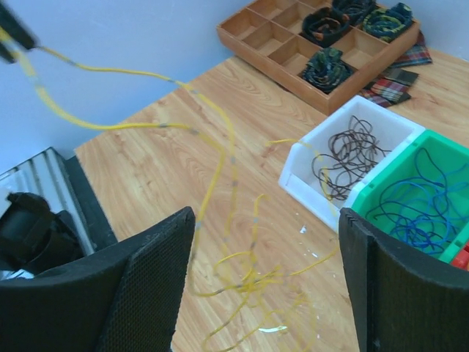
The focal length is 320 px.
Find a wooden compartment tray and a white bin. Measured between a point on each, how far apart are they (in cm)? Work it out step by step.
Wooden compartment tray: pixel (260, 31), depth ~ 69.0 cm
White bin: pixel (396, 131), depth ~ 45.2 cm
Difference across the image ~ 32.9 cm
Depth difference = 69.0 - 45.2 = 23.8 cm
Straight-line distance = sqrt(difference across the image**2 + depth difference**2) = sqrt(32.9**2 + 23.8**2) = 40.6 cm
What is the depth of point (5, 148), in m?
0.627
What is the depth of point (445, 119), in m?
0.536
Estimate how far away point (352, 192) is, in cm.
38.9
